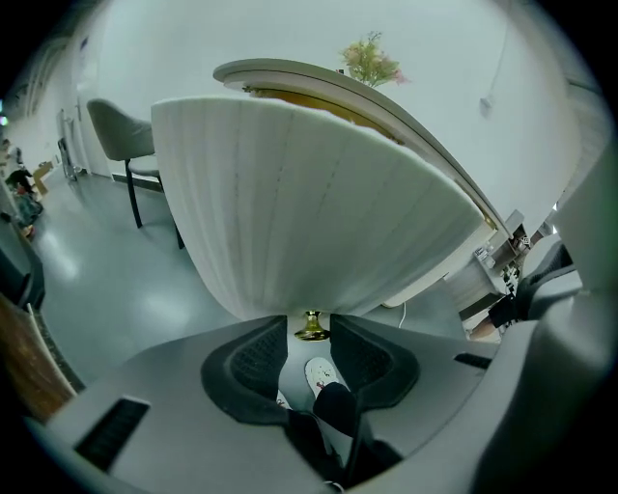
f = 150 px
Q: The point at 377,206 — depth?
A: 56 millimeters
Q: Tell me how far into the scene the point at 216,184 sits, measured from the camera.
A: 54 millimeters
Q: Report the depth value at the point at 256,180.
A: 53 millimeters
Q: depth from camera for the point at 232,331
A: 66 millimeters
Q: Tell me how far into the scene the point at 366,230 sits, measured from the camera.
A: 63 millimeters
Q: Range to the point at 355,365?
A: 65 millimeters
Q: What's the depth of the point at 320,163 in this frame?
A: 48 millimeters
